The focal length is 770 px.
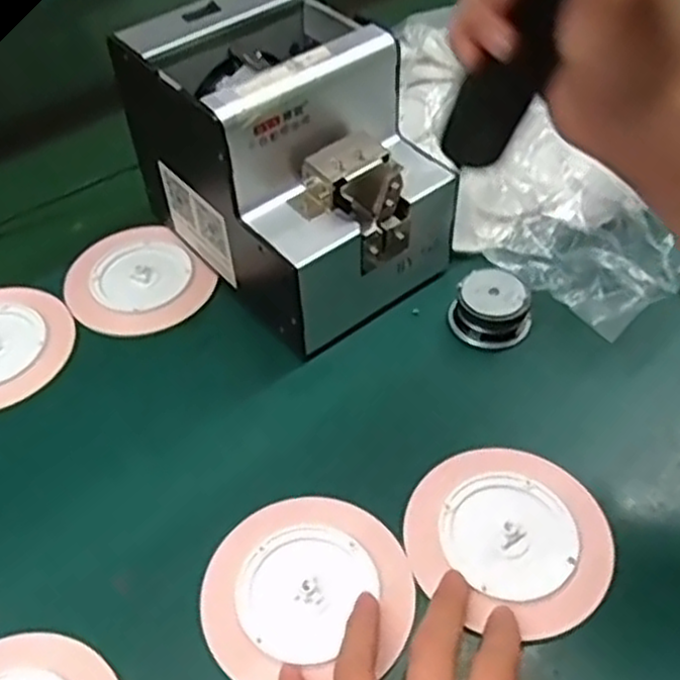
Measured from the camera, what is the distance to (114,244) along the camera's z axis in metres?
0.544

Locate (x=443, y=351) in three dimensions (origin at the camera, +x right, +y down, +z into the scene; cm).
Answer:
(6.4, 0.7, 48.3)

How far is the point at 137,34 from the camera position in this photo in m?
0.452

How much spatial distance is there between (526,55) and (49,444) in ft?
1.073

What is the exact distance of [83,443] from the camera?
443 mm

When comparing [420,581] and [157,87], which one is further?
[157,87]

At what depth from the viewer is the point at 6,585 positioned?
1.276 feet

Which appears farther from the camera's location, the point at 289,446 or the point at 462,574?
the point at 289,446

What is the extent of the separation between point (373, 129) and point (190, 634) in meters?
0.315

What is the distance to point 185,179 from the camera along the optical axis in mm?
477

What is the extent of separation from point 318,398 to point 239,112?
168mm

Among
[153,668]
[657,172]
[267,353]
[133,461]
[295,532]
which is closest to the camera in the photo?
[657,172]

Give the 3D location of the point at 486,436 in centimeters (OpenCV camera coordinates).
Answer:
(8.3, 5.5, 44.1)

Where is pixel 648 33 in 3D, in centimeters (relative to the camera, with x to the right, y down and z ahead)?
(10.2, -10.1, 25.6)

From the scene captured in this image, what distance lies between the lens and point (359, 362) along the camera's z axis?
0.477 metres

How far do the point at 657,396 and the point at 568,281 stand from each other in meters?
0.088

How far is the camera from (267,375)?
470mm

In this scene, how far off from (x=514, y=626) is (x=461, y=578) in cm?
3.3

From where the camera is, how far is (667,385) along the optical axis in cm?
44.8

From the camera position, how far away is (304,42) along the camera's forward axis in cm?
50.2

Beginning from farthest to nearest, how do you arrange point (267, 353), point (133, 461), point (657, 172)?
point (267, 353) → point (133, 461) → point (657, 172)

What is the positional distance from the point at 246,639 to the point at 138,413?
153 mm
